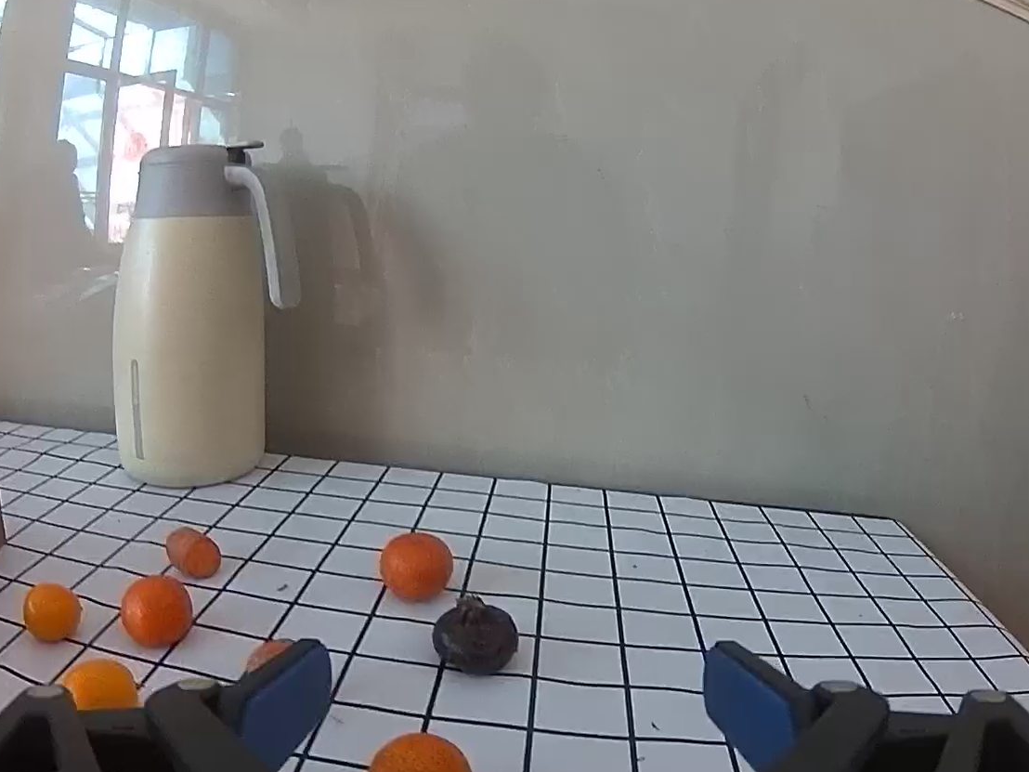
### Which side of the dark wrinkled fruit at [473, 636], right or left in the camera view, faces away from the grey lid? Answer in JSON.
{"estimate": "right"}

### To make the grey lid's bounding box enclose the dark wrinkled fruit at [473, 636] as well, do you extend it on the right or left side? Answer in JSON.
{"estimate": "right"}

